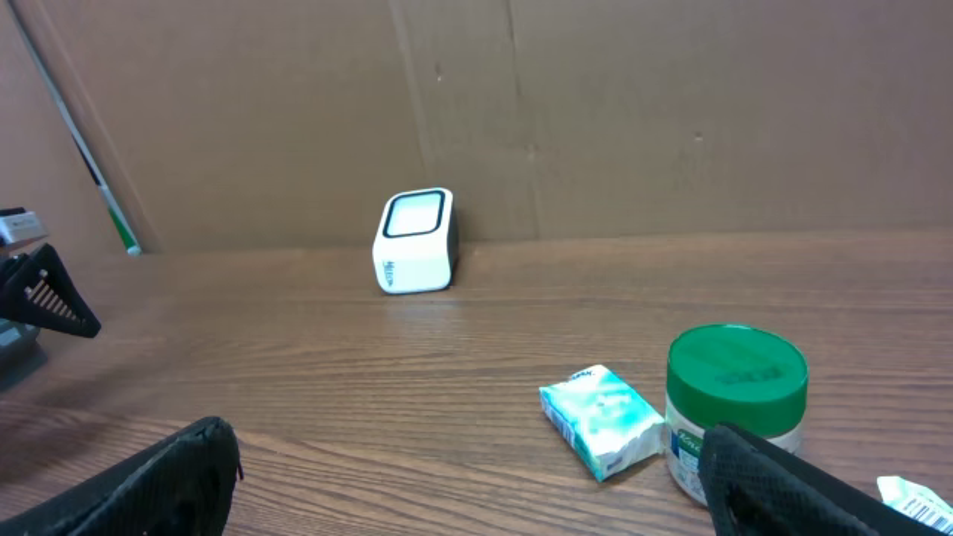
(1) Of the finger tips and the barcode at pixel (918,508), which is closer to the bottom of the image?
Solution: The barcode at pixel (918,508).
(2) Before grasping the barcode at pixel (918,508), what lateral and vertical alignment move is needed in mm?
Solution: Right by 196 mm, down by 114 mm.
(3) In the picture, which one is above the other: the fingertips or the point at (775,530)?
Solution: The fingertips.
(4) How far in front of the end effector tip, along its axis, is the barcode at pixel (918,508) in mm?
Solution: 78 mm.
